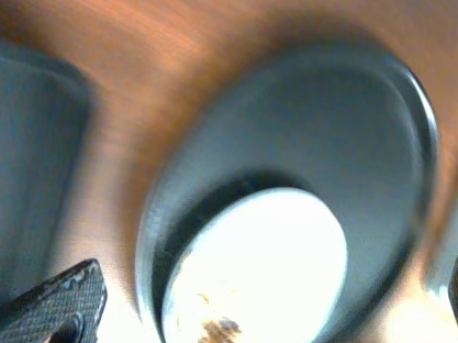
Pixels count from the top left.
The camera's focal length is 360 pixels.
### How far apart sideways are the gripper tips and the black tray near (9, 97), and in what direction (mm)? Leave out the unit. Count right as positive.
-153

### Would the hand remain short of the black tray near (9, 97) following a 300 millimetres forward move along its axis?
no

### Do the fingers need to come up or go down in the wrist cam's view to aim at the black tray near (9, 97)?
up

